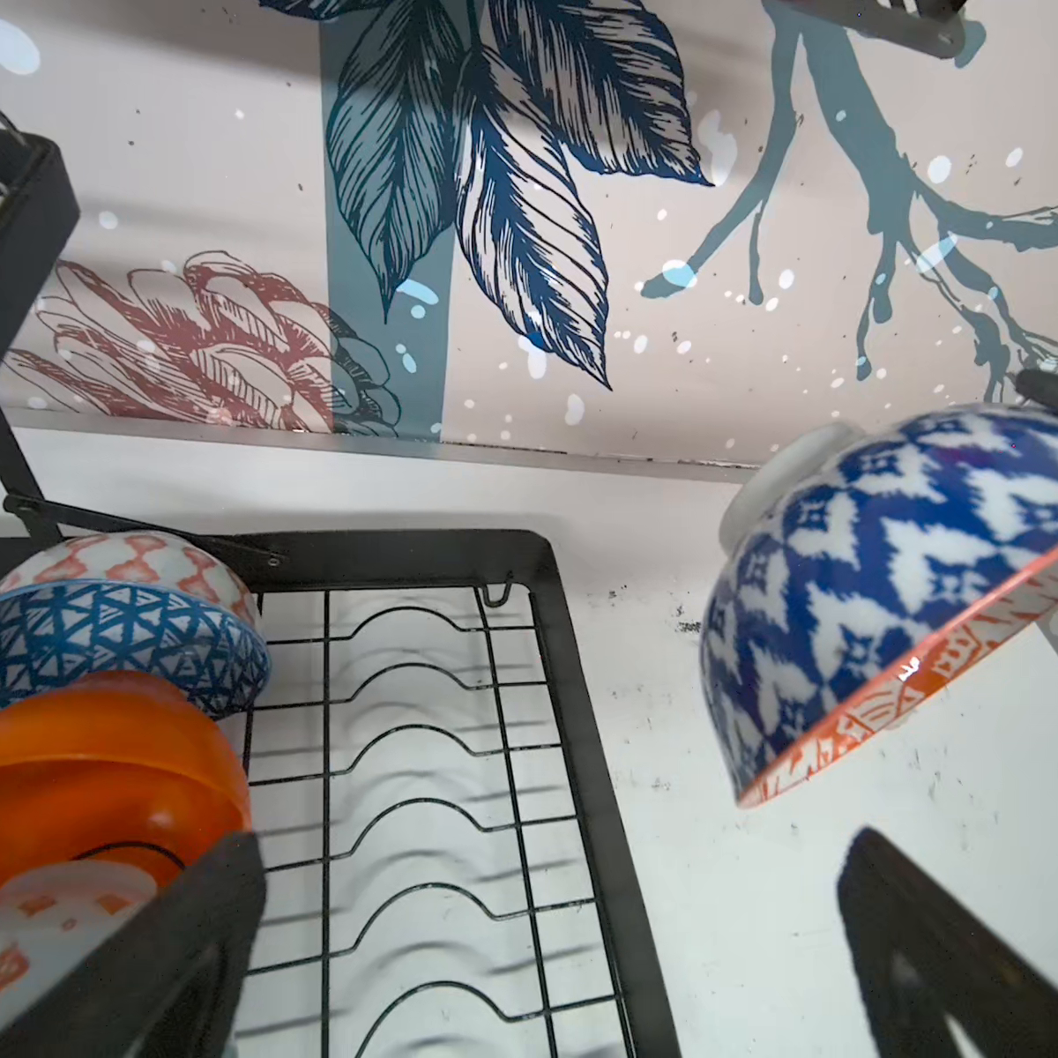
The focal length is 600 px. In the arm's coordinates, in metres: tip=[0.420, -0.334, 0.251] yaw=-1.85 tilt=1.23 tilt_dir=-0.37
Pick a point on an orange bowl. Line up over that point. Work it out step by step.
Orange bowl: pixel (41, 802)
Spot straight below the gripper: (410, 1021)
Error right in the picture ≈ -0.157 m
Error up in the picture ≈ 0.059 m
Picture right, in the arm's axes = (cos(yaw), sin(yaw)) = (cos(-1.85), sin(-1.85)) = (-0.276, -0.961)
Picture up, in the arm's axes = (-sin(yaw), cos(yaw)) = (0.961, -0.276)
Move = error right · picture right + error up · picture up = -0.157 · (-0.276, -0.961) + 0.059 · (0.961, -0.276) = (0.100, 0.135) m
New position = tip + move = (0.420, -0.334) + (0.100, 0.135) = (0.520, -0.199) m
Length of the move = √(0.100² + 0.135²) = 0.168 m
Lined up already (within 0.02 m)? 0.168 ≥ 0.02, so no
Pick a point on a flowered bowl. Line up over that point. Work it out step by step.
Flowered bowl: pixel (941, 534)
Spot straight below the gripper: (410, 1021)
Error right in the picture ≈ 0.060 m
Error up in the picture ≈ 0.038 m
Picture right, in the arm's axes = (cos(yaw), sin(yaw)) = (cos(-1.85), sin(-1.85)) = (-0.276, -0.961)
Picture up, in the arm's axes = (-sin(yaw), cos(yaw)) = (0.961, -0.276)
Move = error right · picture right + error up · picture up = 0.060 · (-0.276, -0.961) + 0.038 · (0.961, -0.276) = (0.020, -0.068) m
New position = tip + move = (0.420, -0.334) + (0.020, -0.068) = (0.440, -0.402) m
Length of the move = √(0.020² + (-0.068)²) = 0.071 m
Lined up already (within 0.02 m)? 0.071 ≥ 0.02, so no
